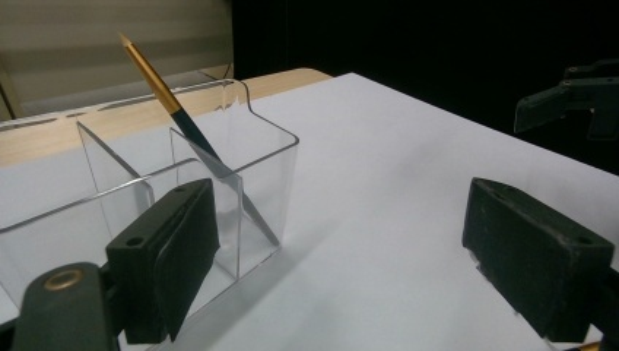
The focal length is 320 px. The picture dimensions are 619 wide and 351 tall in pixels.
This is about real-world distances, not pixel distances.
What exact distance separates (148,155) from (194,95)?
42 mm

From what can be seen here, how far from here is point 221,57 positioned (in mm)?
1736

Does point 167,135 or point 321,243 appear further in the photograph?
point 321,243

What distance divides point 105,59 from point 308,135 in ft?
4.287

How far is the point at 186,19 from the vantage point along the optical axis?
1470 millimetres

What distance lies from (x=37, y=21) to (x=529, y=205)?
1473mm

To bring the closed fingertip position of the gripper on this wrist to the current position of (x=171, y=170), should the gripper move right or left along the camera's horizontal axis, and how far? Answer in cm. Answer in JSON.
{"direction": "left", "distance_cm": 5.8}

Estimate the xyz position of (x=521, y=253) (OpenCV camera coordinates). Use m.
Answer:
(0.049, 0.018, 0.073)

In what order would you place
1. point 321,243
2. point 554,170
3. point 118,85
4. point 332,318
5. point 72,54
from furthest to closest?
point 118,85 > point 72,54 > point 554,170 > point 321,243 > point 332,318

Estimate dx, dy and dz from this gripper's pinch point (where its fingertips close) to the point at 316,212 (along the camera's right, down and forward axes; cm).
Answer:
(-0.5, 2.2, 14.2)

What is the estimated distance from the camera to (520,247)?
0.241 feet

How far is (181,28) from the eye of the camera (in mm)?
1473

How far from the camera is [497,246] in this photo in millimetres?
82

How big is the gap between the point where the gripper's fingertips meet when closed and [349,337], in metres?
0.104

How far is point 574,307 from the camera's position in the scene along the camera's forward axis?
2.47 inches

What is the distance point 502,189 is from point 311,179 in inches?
8.28

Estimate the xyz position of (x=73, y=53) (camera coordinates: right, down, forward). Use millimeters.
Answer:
(-886, -459, 1178)

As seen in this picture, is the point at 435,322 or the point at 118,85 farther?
the point at 118,85

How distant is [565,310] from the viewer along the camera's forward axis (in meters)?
0.063

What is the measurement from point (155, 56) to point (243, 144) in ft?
4.898

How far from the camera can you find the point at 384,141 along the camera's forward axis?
0.376m

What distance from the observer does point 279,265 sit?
0.208 metres

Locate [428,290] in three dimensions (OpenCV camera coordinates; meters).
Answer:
(0.079, 0.076, 0.210)

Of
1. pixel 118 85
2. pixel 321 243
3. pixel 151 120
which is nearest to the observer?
pixel 151 120

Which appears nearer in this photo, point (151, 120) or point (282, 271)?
point (151, 120)

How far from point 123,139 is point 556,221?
0.559 feet

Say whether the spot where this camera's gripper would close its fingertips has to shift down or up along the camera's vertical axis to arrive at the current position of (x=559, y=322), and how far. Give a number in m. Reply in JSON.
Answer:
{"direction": "down", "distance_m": 0.022}
